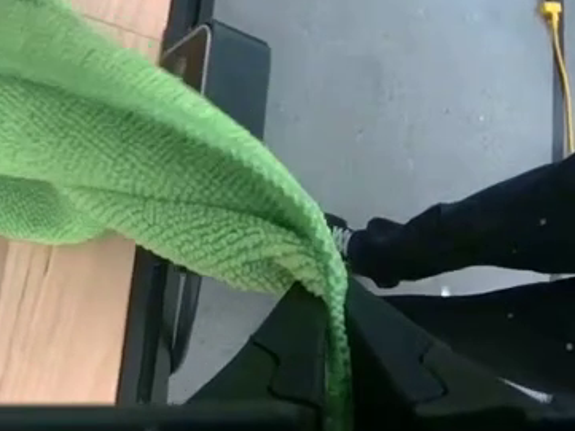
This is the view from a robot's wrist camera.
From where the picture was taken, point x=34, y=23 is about 128 millimetres away.
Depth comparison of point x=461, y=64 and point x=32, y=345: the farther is point x=461, y=64.
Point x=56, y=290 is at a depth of 179 millimetres.
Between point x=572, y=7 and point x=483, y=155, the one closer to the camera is point x=483, y=155.
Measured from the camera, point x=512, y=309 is 644 millimetres away.
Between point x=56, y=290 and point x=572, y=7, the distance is 2061 millimetres.
